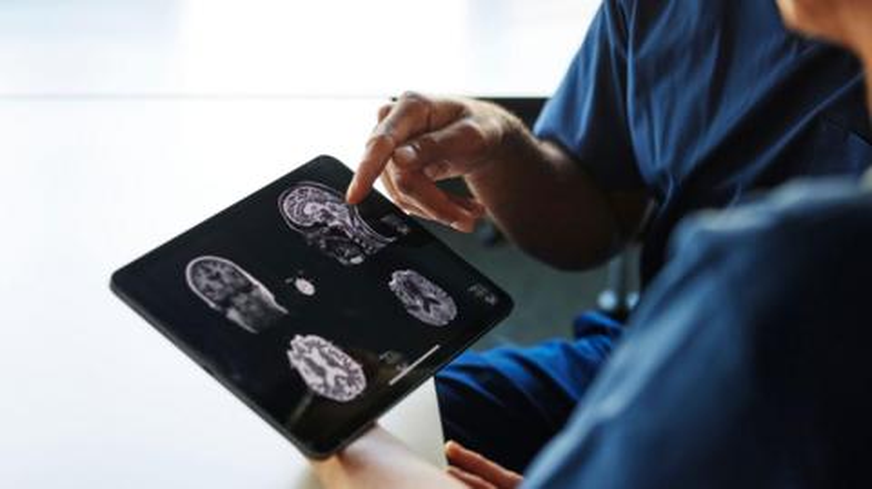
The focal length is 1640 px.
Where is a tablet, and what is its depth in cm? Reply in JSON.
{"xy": [315, 302], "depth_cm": 129.2}
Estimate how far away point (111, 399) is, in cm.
132.8
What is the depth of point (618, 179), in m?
1.710
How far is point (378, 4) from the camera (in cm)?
182.5
